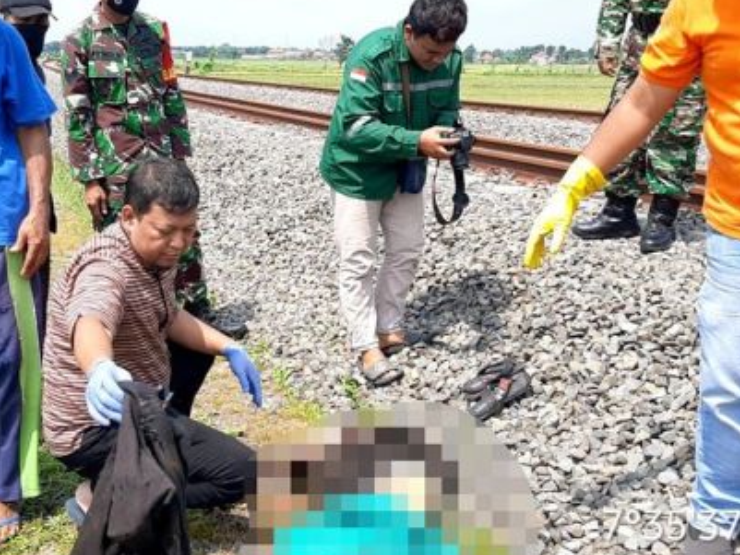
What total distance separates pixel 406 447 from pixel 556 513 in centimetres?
107

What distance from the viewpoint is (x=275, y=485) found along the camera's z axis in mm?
2617

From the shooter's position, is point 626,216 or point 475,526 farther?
point 626,216

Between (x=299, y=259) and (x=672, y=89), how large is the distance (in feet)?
14.1

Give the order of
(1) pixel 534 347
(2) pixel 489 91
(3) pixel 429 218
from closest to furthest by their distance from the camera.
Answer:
(1) pixel 534 347
(3) pixel 429 218
(2) pixel 489 91

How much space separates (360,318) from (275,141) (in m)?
7.94

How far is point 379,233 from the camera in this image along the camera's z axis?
4.90 m

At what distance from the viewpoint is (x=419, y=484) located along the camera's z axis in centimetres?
247

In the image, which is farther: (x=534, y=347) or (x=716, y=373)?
(x=534, y=347)

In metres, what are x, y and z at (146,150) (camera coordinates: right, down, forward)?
(-1.42, -0.81, 5.25)

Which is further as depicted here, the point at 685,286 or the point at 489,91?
the point at 489,91

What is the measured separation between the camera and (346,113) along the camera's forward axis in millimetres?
4496

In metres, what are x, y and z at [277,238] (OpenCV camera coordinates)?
(-0.81, -0.34, 7.34)

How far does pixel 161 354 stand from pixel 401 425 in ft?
4.19

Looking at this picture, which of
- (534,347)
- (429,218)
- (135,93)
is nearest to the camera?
(534,347)

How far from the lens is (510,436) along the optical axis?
383 cm

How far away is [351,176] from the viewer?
181 inches

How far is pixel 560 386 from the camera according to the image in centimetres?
399

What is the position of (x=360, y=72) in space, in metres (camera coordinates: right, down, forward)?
(-0.05, -1.09, 4.42)

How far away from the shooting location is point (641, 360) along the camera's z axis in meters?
3.94

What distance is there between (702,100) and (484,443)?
3.38 metres

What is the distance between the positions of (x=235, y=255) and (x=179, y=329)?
13.0 feet

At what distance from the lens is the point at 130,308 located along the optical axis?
3120mm
